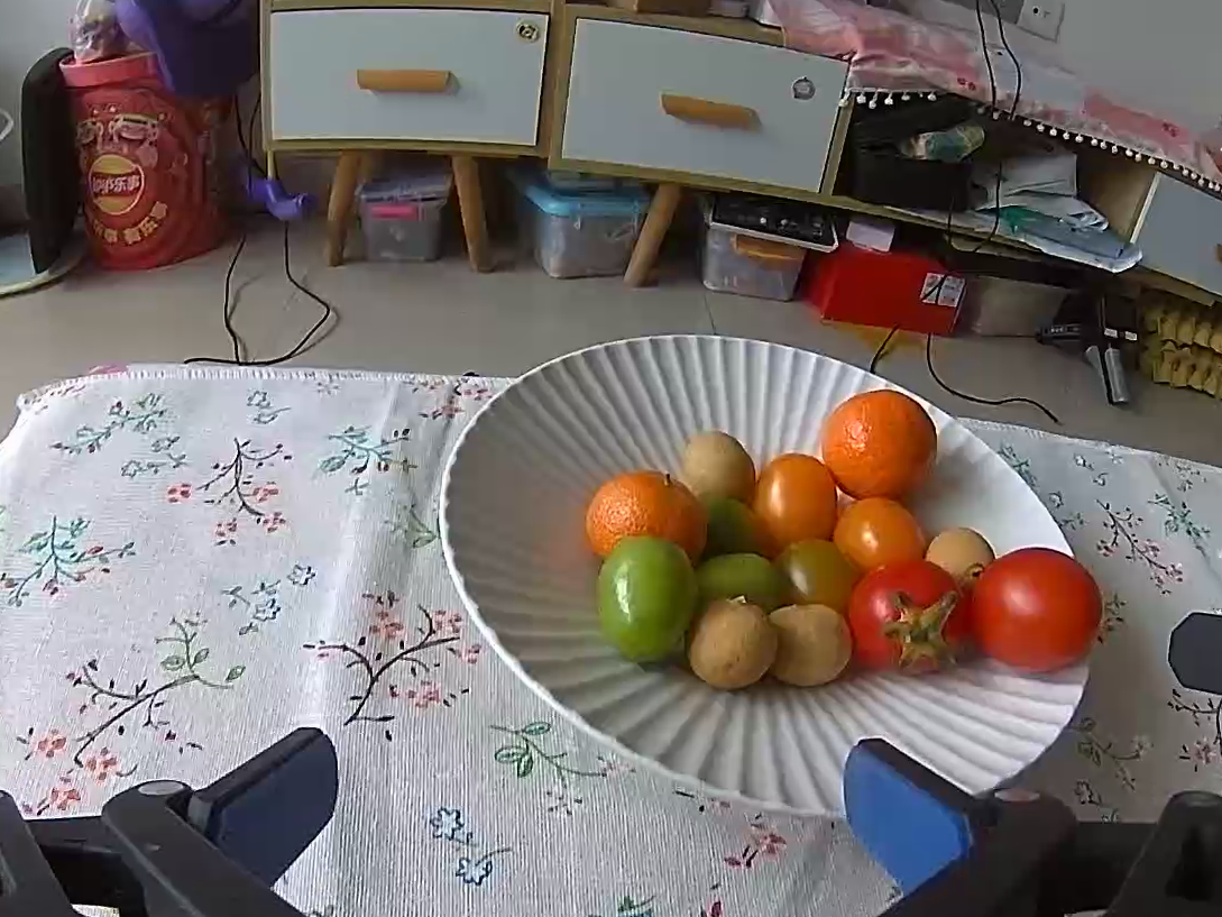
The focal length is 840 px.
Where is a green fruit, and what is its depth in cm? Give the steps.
Position in the image: (650, 579)
Opposite edges: (648, 538), (648, 661)
Span in pixels = 661 - 538 = 123 px
Actual span ≈ 3.3 cm
Depth = focal length × actual span / span in pixels = 840 × 3.3 / 123 = 22.5 cm
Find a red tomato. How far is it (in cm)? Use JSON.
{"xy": [1037, 599], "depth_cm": 20.6}
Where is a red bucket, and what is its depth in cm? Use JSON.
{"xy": [145, 144], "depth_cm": 96.3}
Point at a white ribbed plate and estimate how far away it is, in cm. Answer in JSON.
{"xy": [600, 412], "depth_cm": 29.6}
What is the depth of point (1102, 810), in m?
0.22
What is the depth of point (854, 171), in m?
1.02
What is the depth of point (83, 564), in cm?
25.7
